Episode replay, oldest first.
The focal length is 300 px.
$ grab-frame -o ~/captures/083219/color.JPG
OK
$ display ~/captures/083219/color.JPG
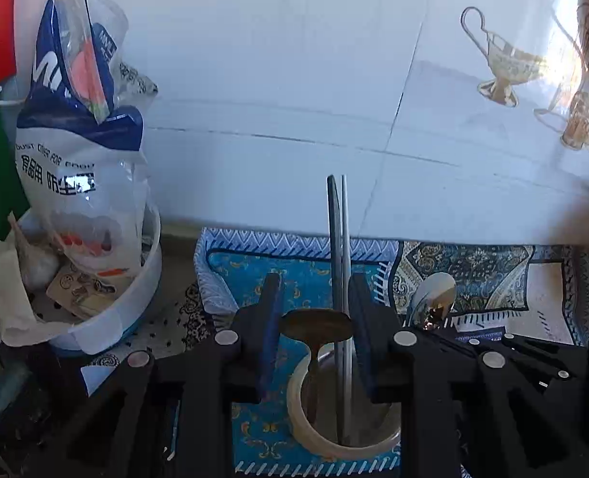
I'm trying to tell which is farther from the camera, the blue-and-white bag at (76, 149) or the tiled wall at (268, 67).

The tiled wall.

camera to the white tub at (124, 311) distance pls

Around 21.1 cm.

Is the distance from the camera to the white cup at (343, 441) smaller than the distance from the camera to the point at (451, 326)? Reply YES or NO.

YES.

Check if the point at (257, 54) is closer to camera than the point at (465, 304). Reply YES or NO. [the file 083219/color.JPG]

YES.

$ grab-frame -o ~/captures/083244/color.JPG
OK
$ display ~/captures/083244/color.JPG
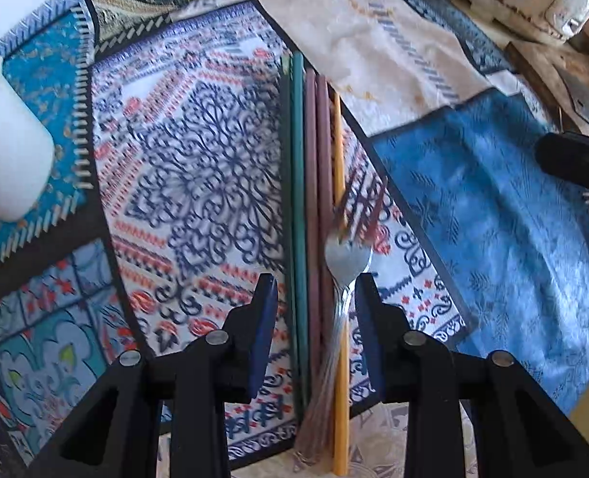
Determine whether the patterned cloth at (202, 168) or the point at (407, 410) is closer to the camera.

The point at (407, 410).

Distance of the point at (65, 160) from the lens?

Around 16.7 cm.

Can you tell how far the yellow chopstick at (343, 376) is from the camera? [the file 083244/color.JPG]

Around 14.1 cm.

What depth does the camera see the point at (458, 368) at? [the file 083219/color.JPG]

Around 6.6 cm.

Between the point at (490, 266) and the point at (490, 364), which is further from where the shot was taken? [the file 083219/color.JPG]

The point at (490, 266).

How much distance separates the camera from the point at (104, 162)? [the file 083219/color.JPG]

Around 16.4 cm.

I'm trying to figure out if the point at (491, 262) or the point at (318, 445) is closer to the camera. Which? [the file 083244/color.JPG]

The point at (318, 445).

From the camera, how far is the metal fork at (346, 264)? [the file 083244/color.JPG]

Around 15.3 cm.

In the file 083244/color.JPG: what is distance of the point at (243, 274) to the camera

Around 15.6 cm.

